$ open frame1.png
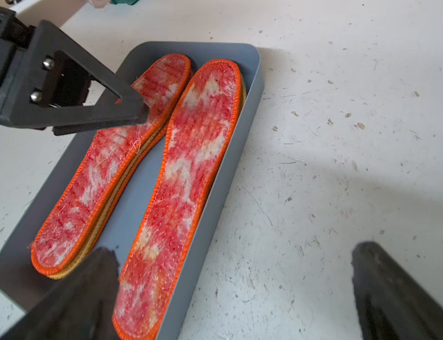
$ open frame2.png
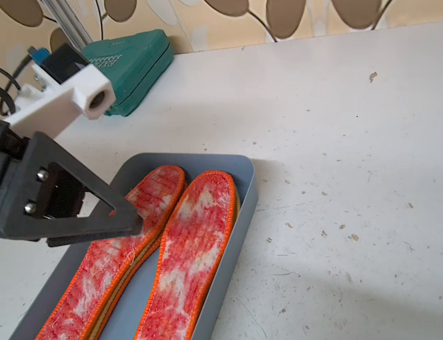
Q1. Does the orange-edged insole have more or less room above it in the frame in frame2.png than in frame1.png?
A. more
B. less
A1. A

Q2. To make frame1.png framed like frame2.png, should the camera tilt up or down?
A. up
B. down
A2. A

